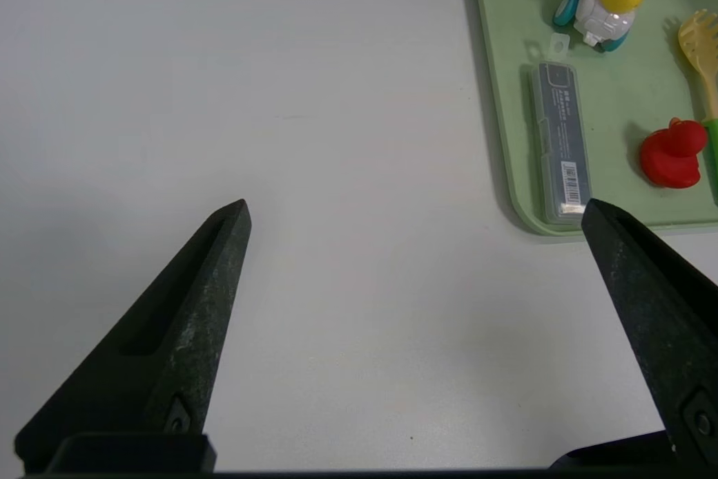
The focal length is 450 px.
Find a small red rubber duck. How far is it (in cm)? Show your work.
Pixel: (674, 144)
Edges: (665, 186), (679, 119)
Apparent size = √((679 - 665)² + (186 - 119)²) = 68 px
Real size ≈ 5.1 cm
Depth = focal length × real size / apparent size = 450 × 5.1 / 68 = 33.8 cm
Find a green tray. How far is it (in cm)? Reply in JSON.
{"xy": [640, 86], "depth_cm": 37.6}
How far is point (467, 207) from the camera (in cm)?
31.4
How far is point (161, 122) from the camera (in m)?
0.28
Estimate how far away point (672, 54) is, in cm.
39.3
